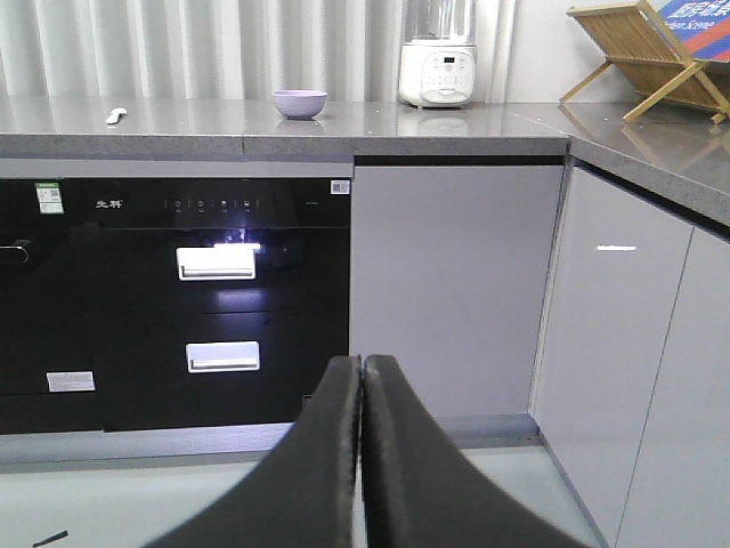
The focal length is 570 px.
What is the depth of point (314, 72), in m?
1.686
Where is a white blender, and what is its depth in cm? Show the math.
Pixel: (439, 48)
Edge pixels: (402, 53), (476, 53)
Size in the image = 476 - 402 = 74 px
Real size ≈ 19.9 cm
Distance = focal length × real size / size in the image = 570 × 19.9 / 74 = 153.3 cm
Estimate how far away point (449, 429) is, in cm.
150.5
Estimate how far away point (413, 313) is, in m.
1.349
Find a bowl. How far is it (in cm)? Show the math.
Pixel: (294, 103)
Edge pixels: (274, 104), (323, 104)
Size in the image = 323 - 274 = 49 px
Real size ≈ 11.6 cm
Distance = focal length × real size / size in the image = 570 × 11.6 / 49 = 134.9 cm
